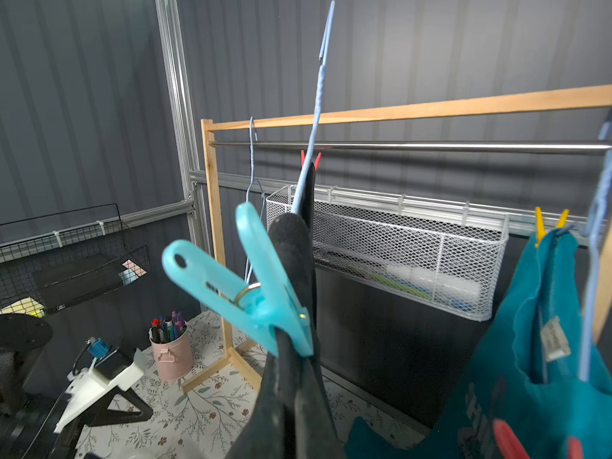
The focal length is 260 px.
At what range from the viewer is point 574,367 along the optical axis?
0.173 meters

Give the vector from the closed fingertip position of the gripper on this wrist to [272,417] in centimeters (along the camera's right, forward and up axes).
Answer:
(-0.4, -3.1, 0.5)

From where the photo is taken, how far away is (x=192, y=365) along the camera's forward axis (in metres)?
0.700

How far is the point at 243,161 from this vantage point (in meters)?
0.705

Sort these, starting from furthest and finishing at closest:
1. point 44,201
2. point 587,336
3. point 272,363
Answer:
point 44,201
point 587,336
point 272,363

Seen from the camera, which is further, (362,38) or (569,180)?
(362,38)

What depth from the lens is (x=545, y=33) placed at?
0.343 m

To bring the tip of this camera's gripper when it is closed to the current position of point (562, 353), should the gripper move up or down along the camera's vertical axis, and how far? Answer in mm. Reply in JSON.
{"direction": "down", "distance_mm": 31}

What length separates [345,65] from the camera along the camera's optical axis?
48.6cm

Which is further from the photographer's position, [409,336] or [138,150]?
[138,150]

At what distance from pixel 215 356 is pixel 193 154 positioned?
1.887ft

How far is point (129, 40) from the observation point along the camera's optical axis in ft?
2.067

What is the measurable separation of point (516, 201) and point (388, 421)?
0.494 meters

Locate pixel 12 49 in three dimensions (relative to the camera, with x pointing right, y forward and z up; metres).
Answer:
(-0.584, 0.472, 0.334)

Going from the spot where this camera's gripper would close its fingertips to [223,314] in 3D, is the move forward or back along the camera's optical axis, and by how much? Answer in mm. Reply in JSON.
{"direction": "back", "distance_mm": 17}

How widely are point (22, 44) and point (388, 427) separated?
1068 millimetres

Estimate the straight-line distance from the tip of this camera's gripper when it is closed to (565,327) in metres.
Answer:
0.225

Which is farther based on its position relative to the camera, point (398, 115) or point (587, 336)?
point (398, 115)

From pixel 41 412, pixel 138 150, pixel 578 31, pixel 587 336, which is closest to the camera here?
pixel 587 336

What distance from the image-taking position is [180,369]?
0.663 meters

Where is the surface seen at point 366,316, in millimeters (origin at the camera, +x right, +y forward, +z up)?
(140, 621, -193)

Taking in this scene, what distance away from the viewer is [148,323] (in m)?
0.803

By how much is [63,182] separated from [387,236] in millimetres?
724

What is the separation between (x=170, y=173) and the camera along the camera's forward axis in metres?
0.776

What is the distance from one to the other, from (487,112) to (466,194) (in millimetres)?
247

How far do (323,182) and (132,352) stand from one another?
1.460ft

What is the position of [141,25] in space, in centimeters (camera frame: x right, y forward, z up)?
(-43.4, 64.4, 50.3)
